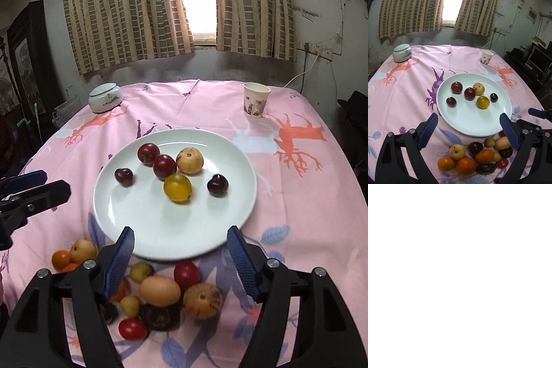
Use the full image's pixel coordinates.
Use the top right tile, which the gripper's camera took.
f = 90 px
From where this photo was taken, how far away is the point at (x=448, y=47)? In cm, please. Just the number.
58.2

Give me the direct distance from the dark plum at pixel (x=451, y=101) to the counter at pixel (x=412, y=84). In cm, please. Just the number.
18.5

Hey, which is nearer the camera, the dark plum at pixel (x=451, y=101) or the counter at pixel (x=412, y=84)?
dark plum

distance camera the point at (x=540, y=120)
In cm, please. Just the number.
25.2

